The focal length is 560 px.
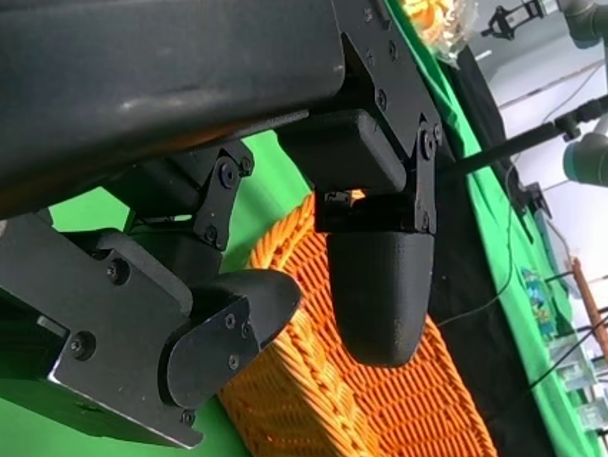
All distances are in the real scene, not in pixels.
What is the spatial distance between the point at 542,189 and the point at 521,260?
79.4 cm

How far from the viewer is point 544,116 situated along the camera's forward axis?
1583 millimetres

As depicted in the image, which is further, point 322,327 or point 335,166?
point 322,327

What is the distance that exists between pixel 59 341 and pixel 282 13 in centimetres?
6.3

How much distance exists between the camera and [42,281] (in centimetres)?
8.7

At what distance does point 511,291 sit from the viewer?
885mm

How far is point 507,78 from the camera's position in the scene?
1.558 m

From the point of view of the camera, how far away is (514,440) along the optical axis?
97.2 centimetres

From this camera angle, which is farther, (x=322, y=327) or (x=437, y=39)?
(x=437, y=39)

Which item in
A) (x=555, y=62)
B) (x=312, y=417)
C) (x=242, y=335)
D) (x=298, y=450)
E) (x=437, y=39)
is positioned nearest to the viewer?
(x=242, y=335)

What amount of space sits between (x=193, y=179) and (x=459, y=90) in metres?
0.996

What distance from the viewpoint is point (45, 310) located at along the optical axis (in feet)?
0.288

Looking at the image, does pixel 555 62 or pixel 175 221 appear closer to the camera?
pixel 175 221

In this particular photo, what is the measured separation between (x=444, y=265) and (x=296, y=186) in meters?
0.425

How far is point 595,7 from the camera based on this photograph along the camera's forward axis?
1137 mm

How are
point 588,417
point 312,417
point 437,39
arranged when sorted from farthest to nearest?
point 588,417 → point 437,39 → point 312,417

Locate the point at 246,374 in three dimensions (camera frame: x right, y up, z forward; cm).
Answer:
(-3.1, -8.1, 31.2)

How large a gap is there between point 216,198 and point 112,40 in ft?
0.297

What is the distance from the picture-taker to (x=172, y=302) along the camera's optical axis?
114 mm

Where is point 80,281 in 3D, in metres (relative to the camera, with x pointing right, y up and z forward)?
(-0.036, -0.009, 0.094)

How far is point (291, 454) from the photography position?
31.8 centimetres

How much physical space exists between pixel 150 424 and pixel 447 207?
78.5 cm

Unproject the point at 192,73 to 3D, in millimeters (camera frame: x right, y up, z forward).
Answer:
(-15, 20, 76)
